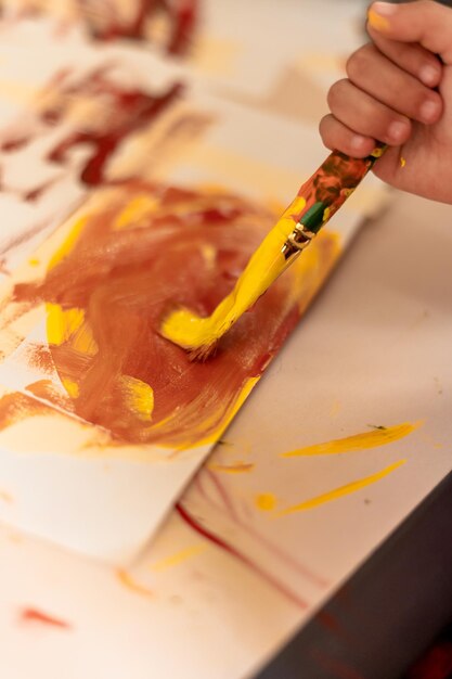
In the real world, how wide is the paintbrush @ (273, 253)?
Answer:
around 1.4 centimeters
